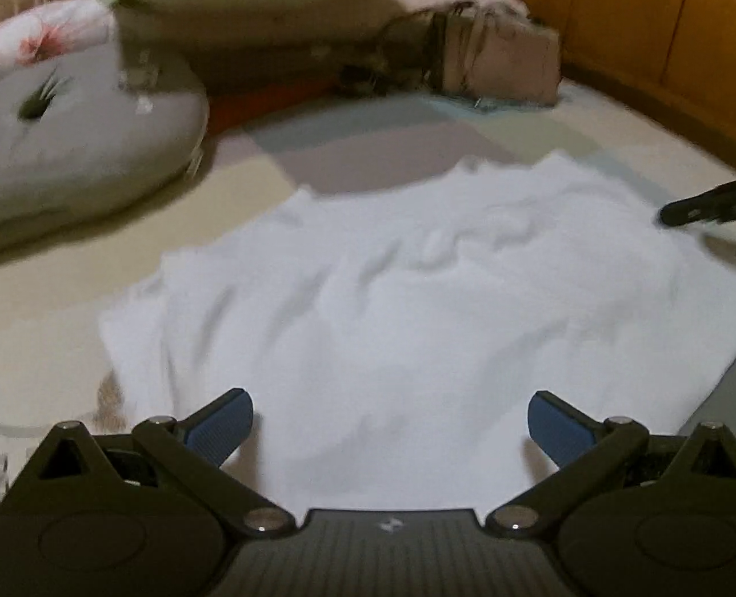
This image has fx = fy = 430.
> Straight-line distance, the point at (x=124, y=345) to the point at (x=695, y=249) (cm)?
42.0 cm
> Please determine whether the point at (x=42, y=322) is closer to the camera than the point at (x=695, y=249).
yes
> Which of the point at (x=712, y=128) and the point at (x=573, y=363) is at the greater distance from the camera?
the point at (x=712, y=128)
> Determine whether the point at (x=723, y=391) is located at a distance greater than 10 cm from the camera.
yes
